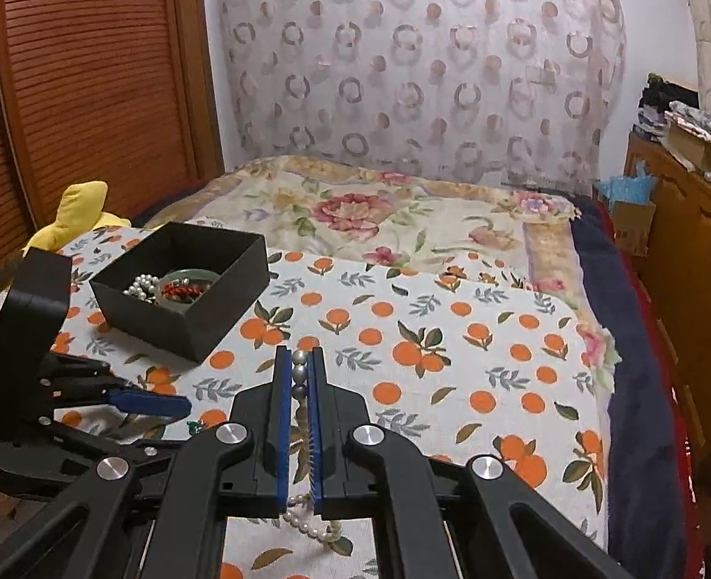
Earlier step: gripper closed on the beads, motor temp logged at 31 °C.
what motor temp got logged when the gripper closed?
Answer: 31 °C
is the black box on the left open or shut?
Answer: open at the top
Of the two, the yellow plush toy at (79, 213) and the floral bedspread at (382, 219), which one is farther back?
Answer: floral bedspread
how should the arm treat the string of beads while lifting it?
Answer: Lift it slowly with a light grip so the strand doesn't snap or snag.
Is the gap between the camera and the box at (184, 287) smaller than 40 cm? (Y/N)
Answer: Y
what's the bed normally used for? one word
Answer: sleeping
